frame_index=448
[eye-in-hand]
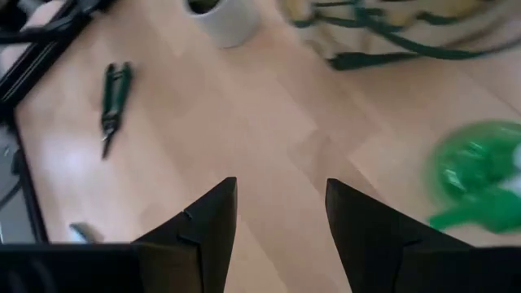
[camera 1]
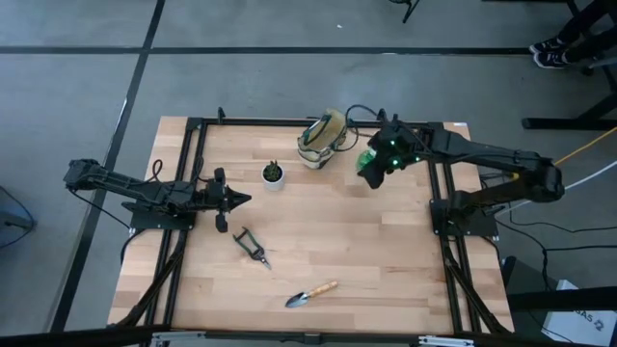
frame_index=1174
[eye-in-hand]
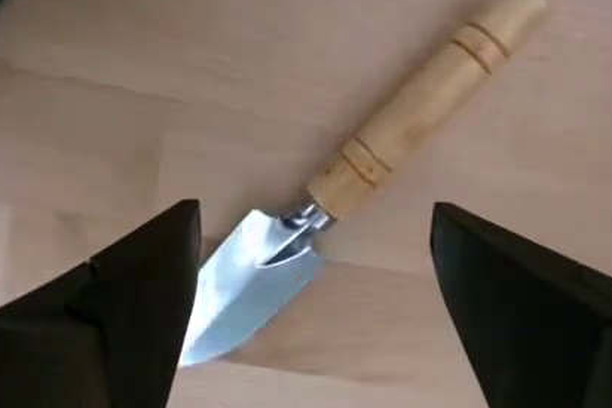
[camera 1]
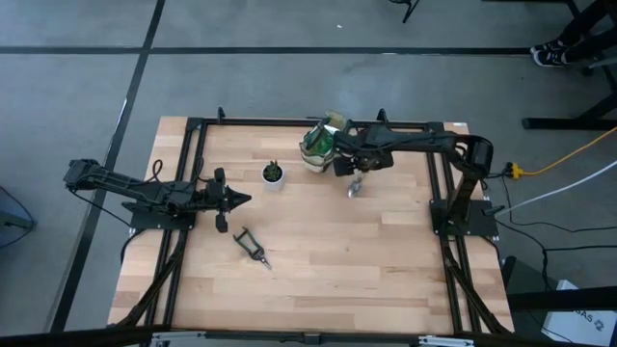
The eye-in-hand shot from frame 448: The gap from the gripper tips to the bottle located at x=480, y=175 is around 222 millimetres.
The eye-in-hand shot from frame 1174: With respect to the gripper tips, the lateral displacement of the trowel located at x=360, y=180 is 18 millimetres right.
